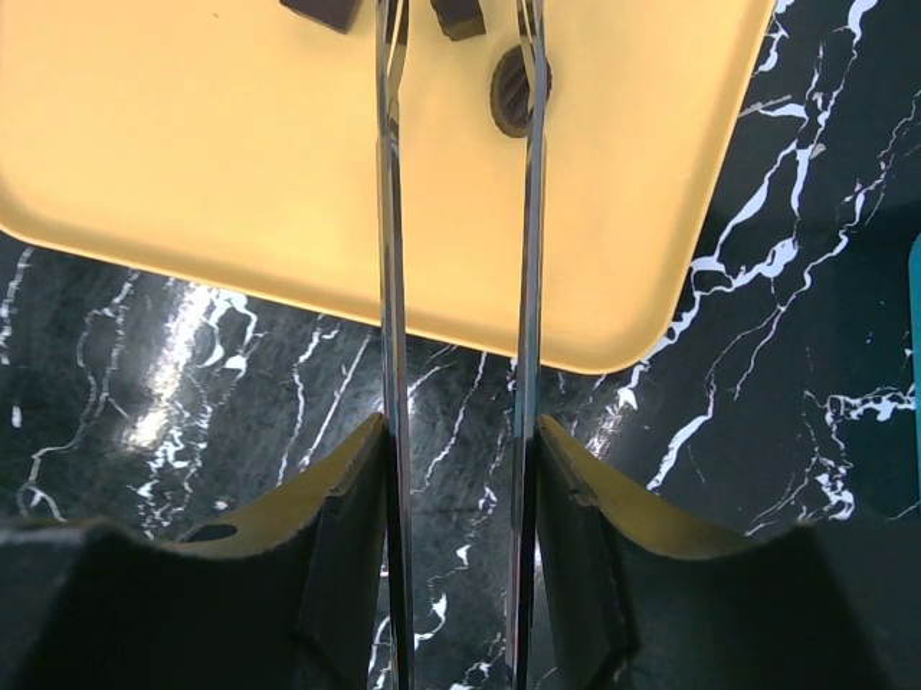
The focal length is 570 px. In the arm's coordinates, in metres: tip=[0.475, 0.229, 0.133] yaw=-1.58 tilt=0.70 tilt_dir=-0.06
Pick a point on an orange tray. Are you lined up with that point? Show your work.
Orange tray: at (187, 137)
Where the gripper would land if lowered straight down: (452, 349)
Error right in the picture ≈ -0.110 m
Error up in the picture ≈ 0.093 m
Picture right, in the arm's axes = (cos(yaw), sin(yaw)) = (cos(-1.58), sin(-1.58)) = (-0.009, -1.000)
Picture up, in the arm's axes = (-sin(yaw), cos(yaw)) = (1.000, -0.009)
Move = error right × picture right + error up × picture up = -0.110 × (-0.009, -1.000) + 0.093 × (1.000, -0.009) = (0.094, 0.109) m
Target = tip + move = (0.475, 0.229) + (0.094, 0.109) = (0.569, 0.338) m
Distance to move = √(0.094² + 0.109²) = 0.144 m
Lined up (within 0.02 m)? 0.144 ≥ 0.02, so no
